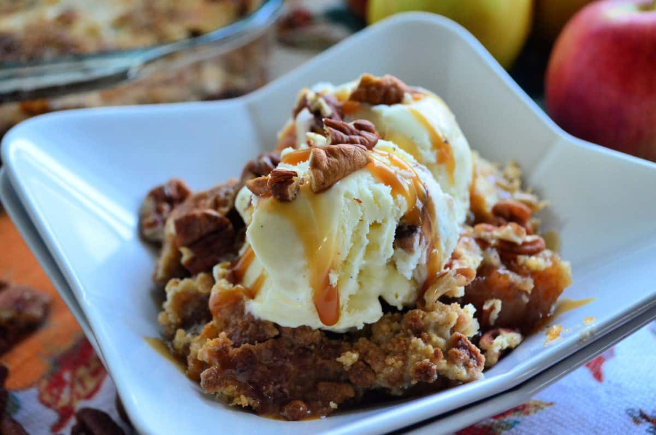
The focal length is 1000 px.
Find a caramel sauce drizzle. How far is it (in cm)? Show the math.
Position in the image: (414, 205)
Edge pixels: (384, 151), (439, 272)
Span in the image = sqrt((439 - 384)^2 + (272 - 151)^2) = 133 px
Physical span: about 3.5 cm
Depth = focal length * physical span / span in the image = 1000 * 3.5 / 133 = 26.3 cm
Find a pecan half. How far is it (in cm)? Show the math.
Position in the image: (160, 208)
Edge pixels: (142, 236), (179, 179)
Span in the image = sqrt((179 - 142)^2 + (236 - 179)^2) = 68 px
Physical span: about 2.2 cm
Depth = focal length * physical span / span in the image = 1000 * 2.2 / 68 = 32.4 cm
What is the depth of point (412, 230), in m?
0.260
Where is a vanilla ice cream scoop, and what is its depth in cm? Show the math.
Position in the image: (344, 242)
Edge pixels: (238, 283), (452, 200)
Span in the image = sqrt((452 - 238)^2 + (283 - 200)^2) = 230 px
Physical span: about 5.9 cm
Depth = focal length * physical span / span in the image = 1000 * 5.9 / 230 = 25.7 cm
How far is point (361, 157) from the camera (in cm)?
25.7
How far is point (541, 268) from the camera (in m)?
0.279
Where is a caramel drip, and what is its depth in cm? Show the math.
Position in the image: (315, 245)
Edge pixels: (302, 186), (335, 323)
Span in the image = sqrt((335 - 302)^2 + (323 - 186)^2) = 141 px
Physical span: about 3.5 cm
Depth = focal length * physical span / span in the image = 1000 * 3.5 / 141 = 24.8 cm
